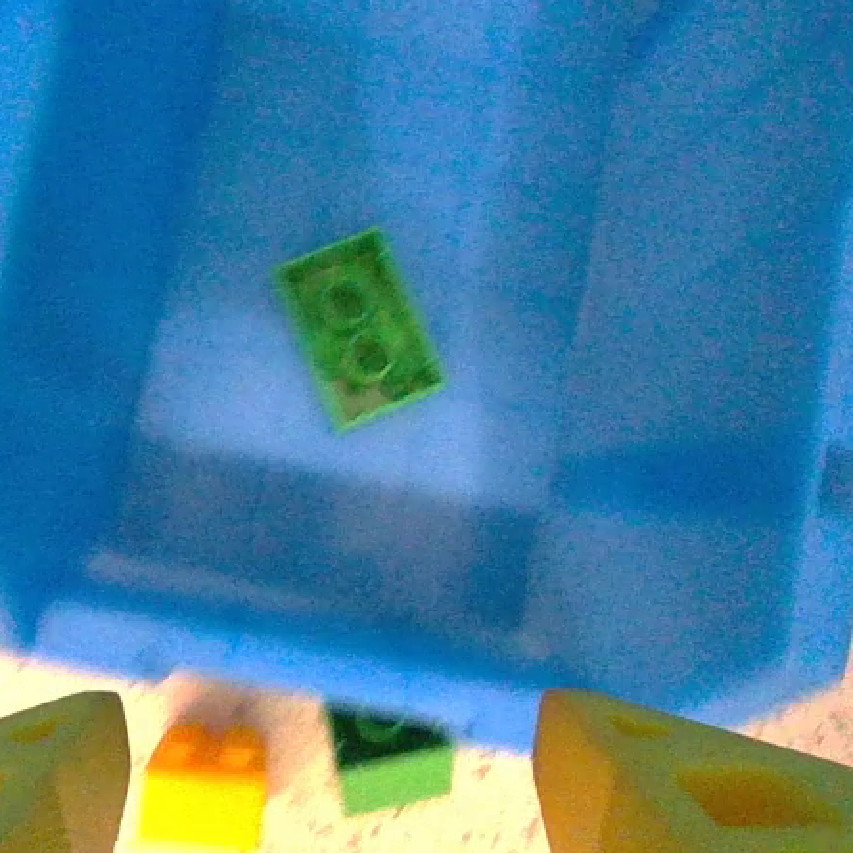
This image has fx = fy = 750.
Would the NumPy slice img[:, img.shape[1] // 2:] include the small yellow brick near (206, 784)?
No
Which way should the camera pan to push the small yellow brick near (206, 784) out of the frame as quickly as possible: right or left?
Right
